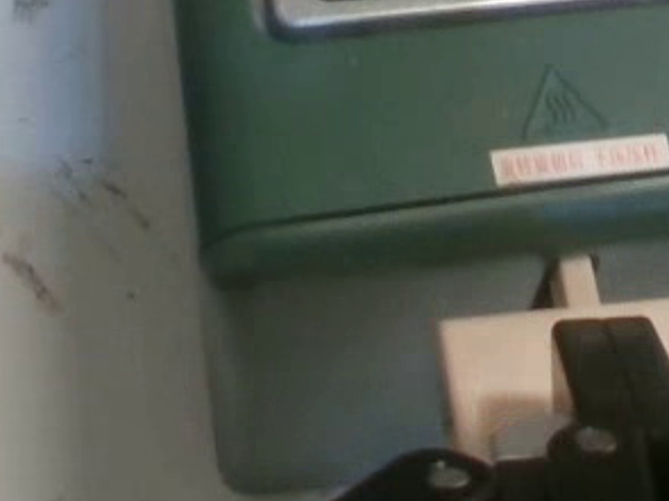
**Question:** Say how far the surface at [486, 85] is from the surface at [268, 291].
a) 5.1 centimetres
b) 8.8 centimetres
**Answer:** a)

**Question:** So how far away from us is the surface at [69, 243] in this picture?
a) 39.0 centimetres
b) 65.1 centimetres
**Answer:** a)

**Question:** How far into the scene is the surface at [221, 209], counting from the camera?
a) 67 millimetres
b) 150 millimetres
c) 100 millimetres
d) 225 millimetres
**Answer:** d)

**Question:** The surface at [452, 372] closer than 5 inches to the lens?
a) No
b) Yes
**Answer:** a)

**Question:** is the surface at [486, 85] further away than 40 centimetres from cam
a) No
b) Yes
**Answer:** a)

